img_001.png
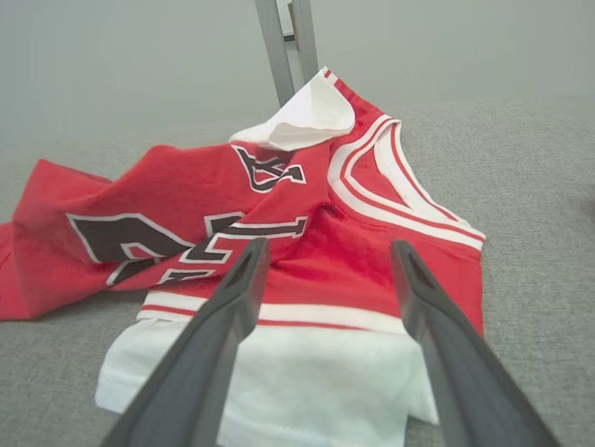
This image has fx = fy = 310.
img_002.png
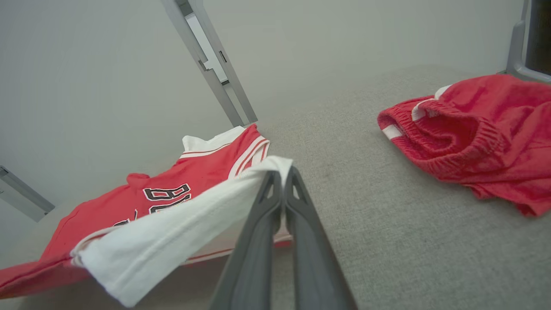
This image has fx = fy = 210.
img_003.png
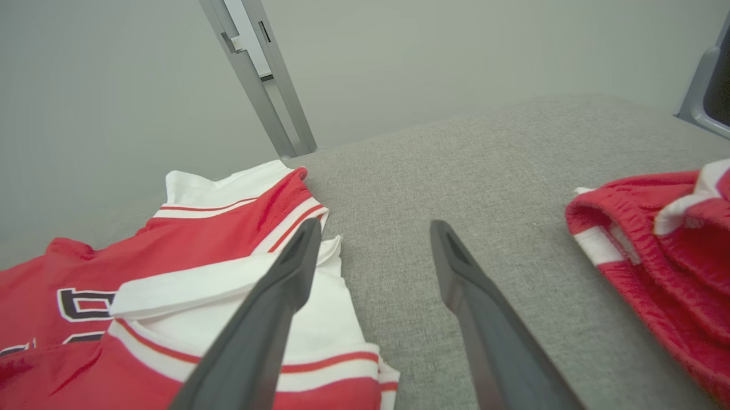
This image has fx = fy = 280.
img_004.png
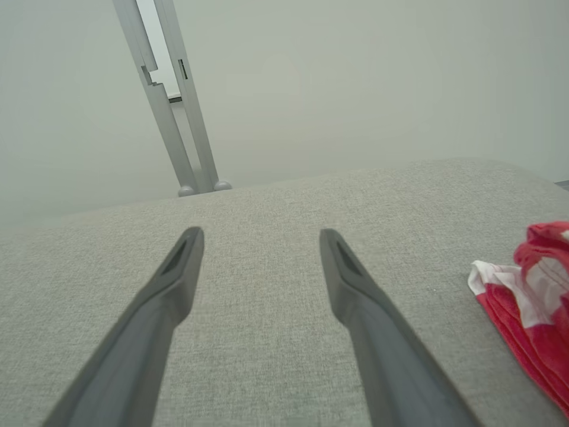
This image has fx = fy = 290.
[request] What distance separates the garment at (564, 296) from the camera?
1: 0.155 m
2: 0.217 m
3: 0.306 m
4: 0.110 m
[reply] 1
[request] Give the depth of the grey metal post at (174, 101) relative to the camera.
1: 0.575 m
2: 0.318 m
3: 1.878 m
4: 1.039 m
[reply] 1
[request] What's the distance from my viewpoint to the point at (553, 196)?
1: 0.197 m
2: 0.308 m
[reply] 2
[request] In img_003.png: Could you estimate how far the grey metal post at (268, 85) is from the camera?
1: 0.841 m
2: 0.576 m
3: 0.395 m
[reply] 2
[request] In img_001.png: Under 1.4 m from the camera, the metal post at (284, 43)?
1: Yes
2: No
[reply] 1
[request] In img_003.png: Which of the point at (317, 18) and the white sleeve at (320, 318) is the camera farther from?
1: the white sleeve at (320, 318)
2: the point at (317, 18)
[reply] 2
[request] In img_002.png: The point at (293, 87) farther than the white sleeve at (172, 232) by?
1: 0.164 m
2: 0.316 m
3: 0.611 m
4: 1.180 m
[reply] 3
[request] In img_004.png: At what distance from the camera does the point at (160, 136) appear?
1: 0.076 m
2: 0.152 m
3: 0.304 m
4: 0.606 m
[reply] 4
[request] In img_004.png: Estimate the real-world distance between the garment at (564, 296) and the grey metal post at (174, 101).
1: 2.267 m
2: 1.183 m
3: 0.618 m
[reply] 3
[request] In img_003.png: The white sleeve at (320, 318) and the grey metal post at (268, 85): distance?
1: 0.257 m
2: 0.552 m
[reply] 2
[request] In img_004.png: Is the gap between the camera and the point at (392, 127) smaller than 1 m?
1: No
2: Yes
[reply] 2
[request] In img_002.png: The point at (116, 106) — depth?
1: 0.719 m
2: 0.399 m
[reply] 1
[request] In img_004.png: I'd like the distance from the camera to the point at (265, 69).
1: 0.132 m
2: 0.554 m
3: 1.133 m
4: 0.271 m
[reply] 2
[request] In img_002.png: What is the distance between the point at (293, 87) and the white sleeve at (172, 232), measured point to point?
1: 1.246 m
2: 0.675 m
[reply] 2
